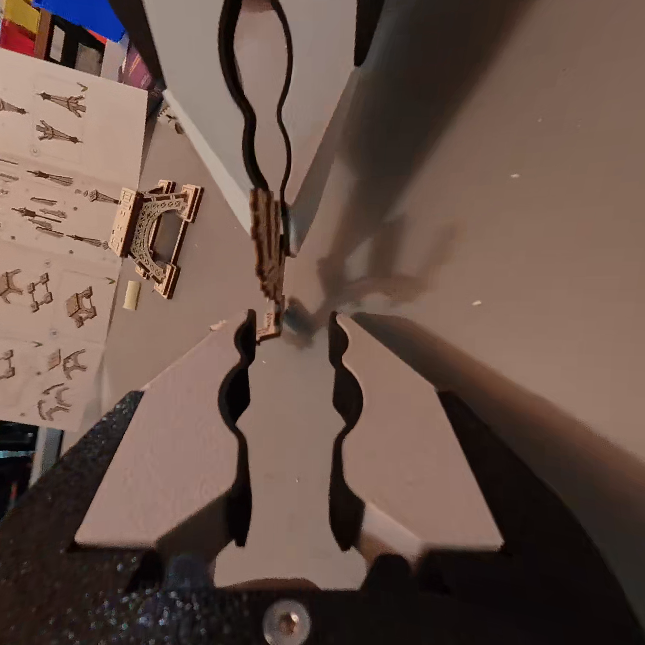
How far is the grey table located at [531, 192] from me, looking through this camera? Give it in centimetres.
11.9 cm

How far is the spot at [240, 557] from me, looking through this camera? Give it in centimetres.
17.6 cm

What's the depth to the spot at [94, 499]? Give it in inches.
2.5 in

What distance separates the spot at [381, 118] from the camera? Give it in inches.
6.6 in

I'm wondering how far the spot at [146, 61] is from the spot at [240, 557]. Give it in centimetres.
19.9 cm

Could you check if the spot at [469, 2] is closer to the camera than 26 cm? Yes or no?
yes

